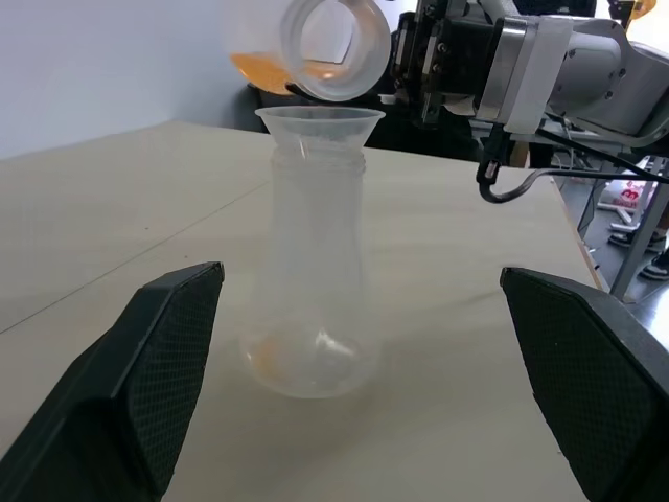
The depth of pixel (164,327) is 7 centimeters.
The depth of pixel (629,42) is 24 centimeters.
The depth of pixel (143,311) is 7 centimeters.
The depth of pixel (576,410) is 7 centimeters.
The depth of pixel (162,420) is 7 centimeters.
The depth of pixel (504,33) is 21 centimeters.
